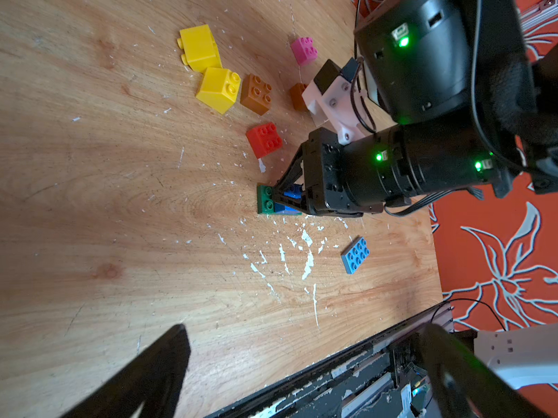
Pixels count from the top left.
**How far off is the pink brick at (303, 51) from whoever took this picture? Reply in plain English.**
By my estimate, the pink brick at (303, 51) is 36.0 centimeters from the camera.

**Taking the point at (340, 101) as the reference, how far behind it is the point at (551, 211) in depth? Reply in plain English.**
Relative to the camera, the point at (551, 211) is deeper than the point at (340, 101) by 27.9 centimeters.

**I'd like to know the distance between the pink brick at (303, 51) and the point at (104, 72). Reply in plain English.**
The real-world distance between the pink brick at (303, 51) and the point at (104, 72) is approximately 27.1 centimeters.

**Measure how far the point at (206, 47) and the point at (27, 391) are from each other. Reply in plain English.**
The point at (206, 47) and the point at (27, 391) sit about 27.9 centimeters from each other.

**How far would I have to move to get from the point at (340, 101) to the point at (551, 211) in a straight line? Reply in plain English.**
In the real scene, the point at (340, 101) and the point at (551, 211) are separated by 67.9 centimeters, point to point.

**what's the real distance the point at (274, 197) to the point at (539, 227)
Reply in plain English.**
A straight line from the point at (274, 197) to the point at (539, 227) would be 70.7 centimeters long.

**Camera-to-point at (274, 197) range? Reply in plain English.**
Seen from the camera, the point at (274, 197) lies at a depth of 27.9 centimeters.

